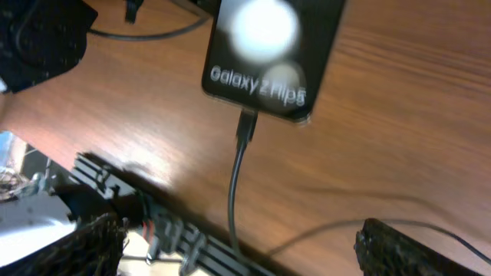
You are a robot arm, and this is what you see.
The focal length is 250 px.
### am I lined up on the phone @ column 273, row 34 to within 50 millimeters
(yes/no)
no

### How much farther forward along the approach axis is the phone @ column 273, row 34 than the fingertips? I need it in millimetres.
approximately 74 millimeters

